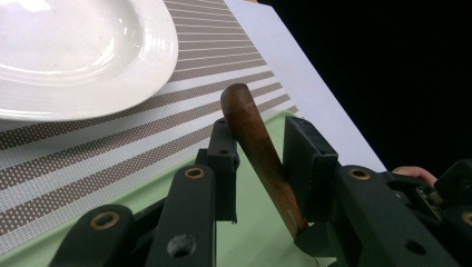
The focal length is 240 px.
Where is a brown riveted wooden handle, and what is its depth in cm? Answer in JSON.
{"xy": [242, 114], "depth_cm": 8.6}
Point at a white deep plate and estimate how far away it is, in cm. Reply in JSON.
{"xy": [89, 50], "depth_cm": 19.7}
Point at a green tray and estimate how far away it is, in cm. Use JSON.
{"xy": [254, 241], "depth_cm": 21.6}
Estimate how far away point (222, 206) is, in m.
0.080
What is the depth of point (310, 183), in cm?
7.7
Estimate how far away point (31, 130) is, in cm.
15.3
